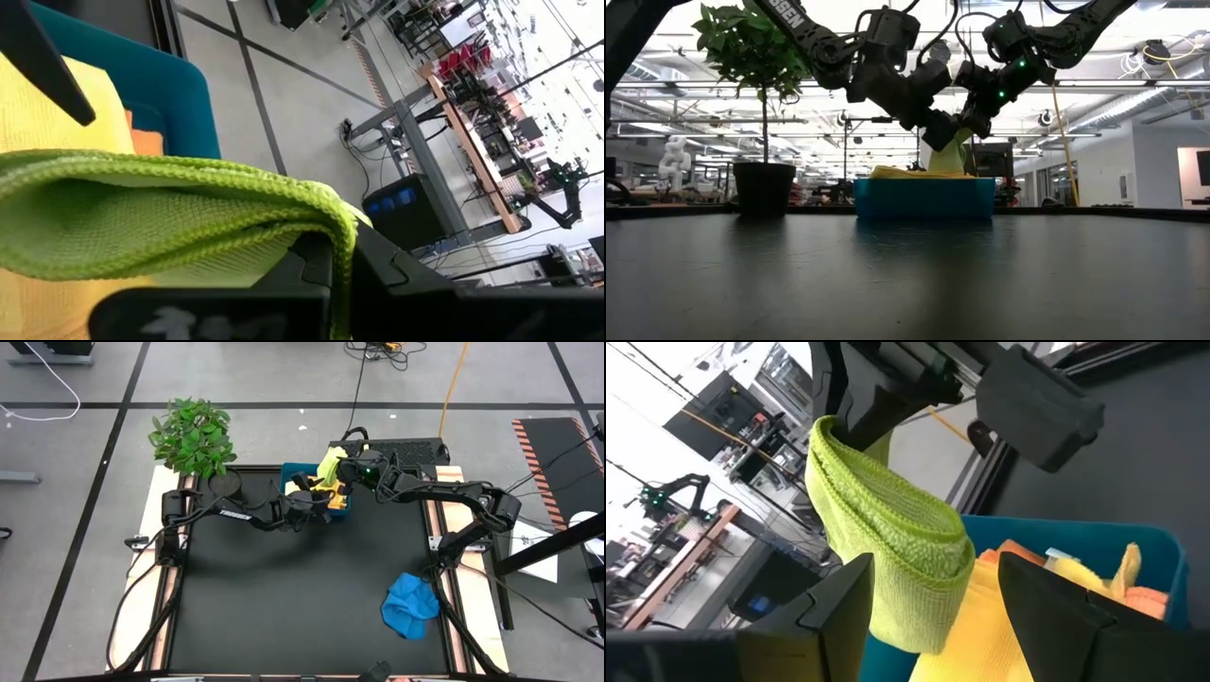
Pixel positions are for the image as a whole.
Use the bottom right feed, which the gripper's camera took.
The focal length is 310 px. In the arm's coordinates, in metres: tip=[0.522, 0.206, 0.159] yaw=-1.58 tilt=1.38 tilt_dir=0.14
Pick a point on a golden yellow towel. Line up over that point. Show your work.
Golden yellow towel: at (985, 616)
Spot straight below the gripper: (940, 570)
Error right in the picture ~ -0.020 m (as if seen from straight overhead; perspective puts the point's pixel right of the landing spot)
Error up in the picture ~ 0.040 m (as if seen from straight overhead; perspective puts the point's pixel below the landing spot)
Picture right, in the arm's axes = (cos(yaw), sin(yaw)) = (cos(-1.58), sin(-1.58)) = (-0.009, -1.000)
Picture up, in the arm's axes = (-sin(yaw), cos(yaw)) = (1.000, -0.009)
Move = error right * picture right + error up * picture up = -0.020 * (-0.009, -1.000) + 0.040 * (1.000, -0.009) = (0.040, 0.020) m
Goal = tip + move = (0.522, 0.206) + (0.040, 0.020) = (0.562, 0.226) m
Distance to move = sqrt(0.040**2 + 0.020**2) = 0.045 m
Lined up to begin with (within 0.02 m)? 0.045 >= 0.02, so no
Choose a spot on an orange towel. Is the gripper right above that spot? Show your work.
Orange towel: at (1148, 597)
Spot straight below the gripper: (940, 570)
Error right in the picture ~ 0.056 m
Error up in the picture ~ 0.004 m
Picture right, in the arm's axes = (cos(yaw), sin(yaw)) = (cos(-1.58), sin(-1.58)) = (-0.009, -1.000)
Picture up, in the arm's axes = (-sin(yaw), cos(yaw)) = (1.000, -0.009)
Move = error right * picture right + error up * picture up = 0.056 * (-0.009, -1.000) + 0.004 * (1.000, -0.009) = (0.003, -0.056) m
Goal = tip + move = (0.522, 0.206) + (0.003, -0.056) = (0.525, 0.150) m
Distance to move = sqrt(0.003**2 + (-0.056)**2) = 0.056 m
Lined up (within 0.02 m)? 0.056 >= 0.02, so no
